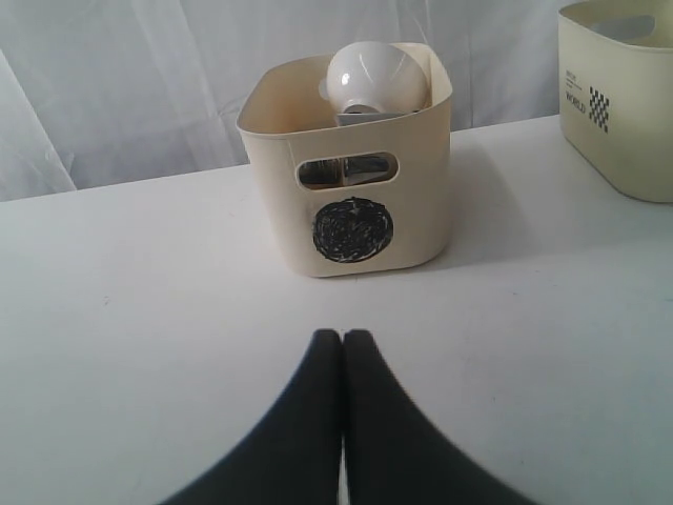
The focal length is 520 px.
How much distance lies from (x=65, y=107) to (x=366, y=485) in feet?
2.75

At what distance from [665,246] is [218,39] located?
23.15 inches

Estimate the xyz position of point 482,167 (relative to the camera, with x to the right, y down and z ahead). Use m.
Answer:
(0.172, -0.072, 0.607)

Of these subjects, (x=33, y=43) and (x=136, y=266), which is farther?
(x=33, y=43)

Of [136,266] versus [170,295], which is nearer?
[170,295]

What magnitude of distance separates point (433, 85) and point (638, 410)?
32.0 cm

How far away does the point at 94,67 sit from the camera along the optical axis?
2.430 feet

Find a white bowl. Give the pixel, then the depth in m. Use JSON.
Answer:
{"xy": [373, 74], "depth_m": 0.507}

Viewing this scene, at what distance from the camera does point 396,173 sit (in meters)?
0.41

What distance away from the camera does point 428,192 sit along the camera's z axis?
412 mm

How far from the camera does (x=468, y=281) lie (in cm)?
42.7

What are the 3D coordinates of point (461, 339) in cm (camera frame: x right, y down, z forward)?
(9.0, 7.9, 37.1)

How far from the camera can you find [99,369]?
0.41 meters

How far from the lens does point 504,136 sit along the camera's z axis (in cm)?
67.4

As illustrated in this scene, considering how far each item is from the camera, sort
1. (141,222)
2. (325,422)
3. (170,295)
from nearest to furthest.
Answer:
(325,422) → (170,295) → (141,222)

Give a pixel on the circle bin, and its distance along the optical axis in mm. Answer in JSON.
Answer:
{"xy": [279, 210], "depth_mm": 425}

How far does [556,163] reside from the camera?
1.913ft

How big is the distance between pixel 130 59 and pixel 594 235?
633 mm

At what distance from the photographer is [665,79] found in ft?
1.33
